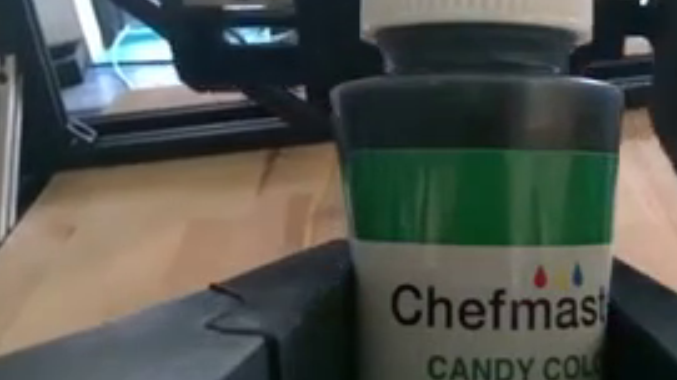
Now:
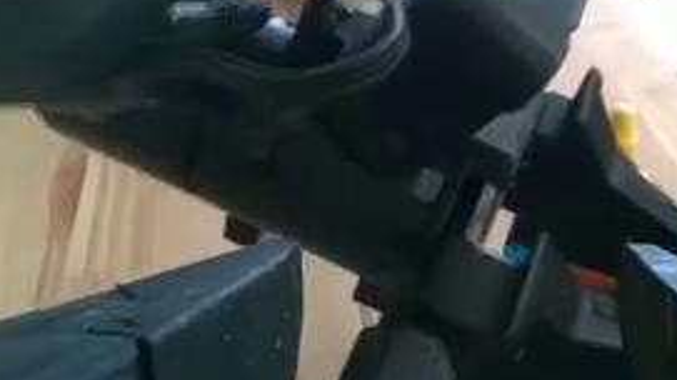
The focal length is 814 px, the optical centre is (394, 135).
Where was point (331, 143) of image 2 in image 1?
moved
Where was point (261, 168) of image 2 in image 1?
moved
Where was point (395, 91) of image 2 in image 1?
moved
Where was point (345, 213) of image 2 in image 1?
moved
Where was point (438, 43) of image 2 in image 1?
moved
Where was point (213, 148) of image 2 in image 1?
moved
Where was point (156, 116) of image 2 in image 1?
moved
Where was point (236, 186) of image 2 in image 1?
moved
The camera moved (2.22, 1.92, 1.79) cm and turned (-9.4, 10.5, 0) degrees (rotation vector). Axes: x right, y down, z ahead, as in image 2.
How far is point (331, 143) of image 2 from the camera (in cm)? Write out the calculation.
Same point in image 1: it moved, so can't triangulate
Depth by eye: about 19.3 cm
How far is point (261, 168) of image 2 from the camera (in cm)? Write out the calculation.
Same point in image 1: it moved, so can't triangulate
Depth by eye: about 19.3 cm
